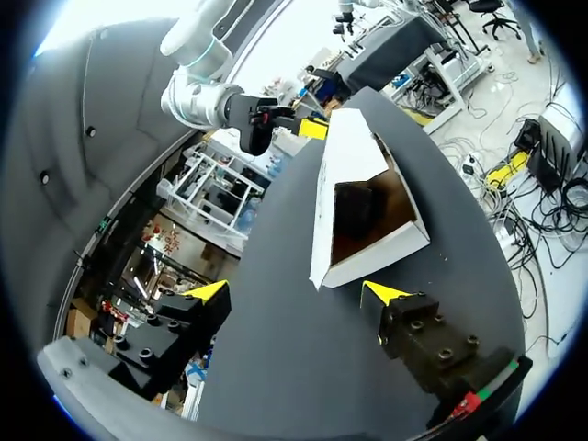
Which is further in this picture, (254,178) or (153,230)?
(254,178)

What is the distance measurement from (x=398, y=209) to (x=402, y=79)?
2478mm

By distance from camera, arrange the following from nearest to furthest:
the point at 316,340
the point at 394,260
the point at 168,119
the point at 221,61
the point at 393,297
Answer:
the point at 393,297 < the point at 394,260 < the point at 316,340 < the point at 221,61 < the point at 168,119

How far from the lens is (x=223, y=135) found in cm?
405.0

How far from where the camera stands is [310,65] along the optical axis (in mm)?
3091

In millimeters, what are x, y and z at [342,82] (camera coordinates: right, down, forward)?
(894, -2572, 3022)

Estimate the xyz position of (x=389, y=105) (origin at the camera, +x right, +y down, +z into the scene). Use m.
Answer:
(0.206, -0.245, 0.343)

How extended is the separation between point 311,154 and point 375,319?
0.586m

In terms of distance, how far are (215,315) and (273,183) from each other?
849 mm

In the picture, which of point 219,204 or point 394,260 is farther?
point 219,204

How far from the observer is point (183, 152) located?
3578mm

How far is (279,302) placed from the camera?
12.50 inches

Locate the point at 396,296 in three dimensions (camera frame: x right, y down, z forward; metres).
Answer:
(0.050, 0.040, 0.082)

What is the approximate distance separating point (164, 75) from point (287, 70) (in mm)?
2854

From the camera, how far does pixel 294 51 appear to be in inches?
132.76

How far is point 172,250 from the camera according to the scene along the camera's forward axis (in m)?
2.912

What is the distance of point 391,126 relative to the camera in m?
0.299

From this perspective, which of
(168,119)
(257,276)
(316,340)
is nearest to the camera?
(316,340)

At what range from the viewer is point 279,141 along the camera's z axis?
3.962 metres

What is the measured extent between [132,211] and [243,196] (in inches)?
91.82

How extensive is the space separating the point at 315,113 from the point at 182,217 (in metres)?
3.524

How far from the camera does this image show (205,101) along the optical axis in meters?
0.283

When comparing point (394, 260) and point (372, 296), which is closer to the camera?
point (372, 296)
